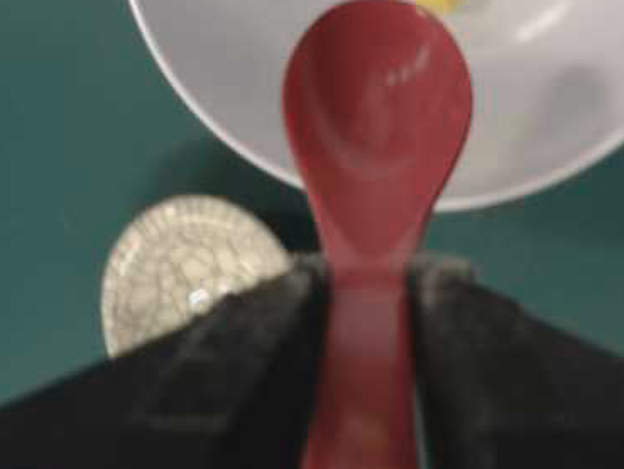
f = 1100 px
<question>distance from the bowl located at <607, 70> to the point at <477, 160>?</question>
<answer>Approx. 37mm</answer>
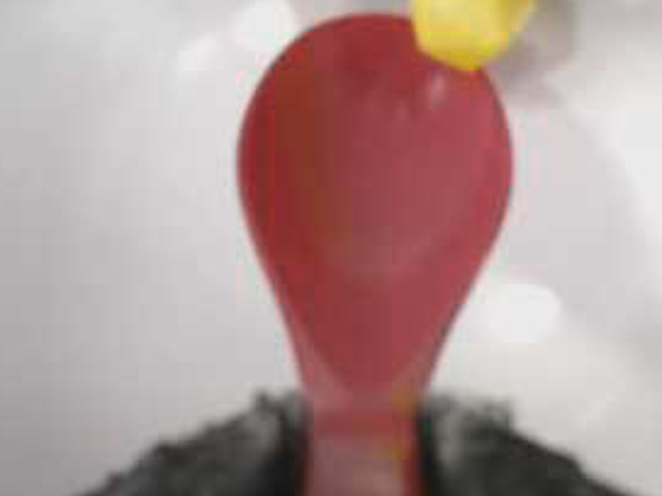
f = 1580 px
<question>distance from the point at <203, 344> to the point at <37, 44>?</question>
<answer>Approx. 51mm</answer>
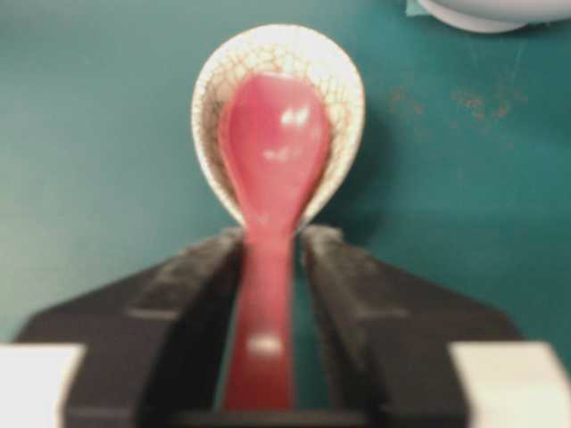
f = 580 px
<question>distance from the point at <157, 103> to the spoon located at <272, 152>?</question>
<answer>Approx. 72mm</answer>
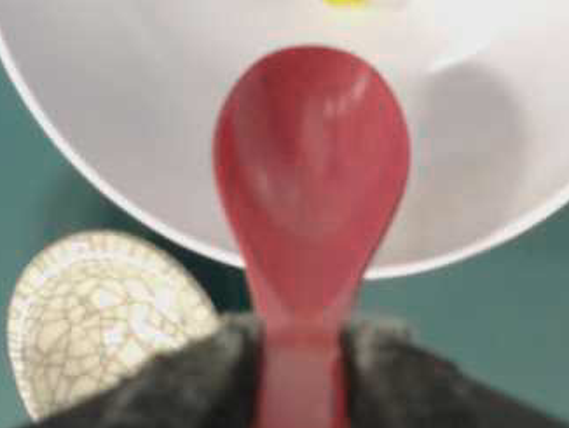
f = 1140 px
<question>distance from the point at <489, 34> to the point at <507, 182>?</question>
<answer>Approx. 40mm</answer>
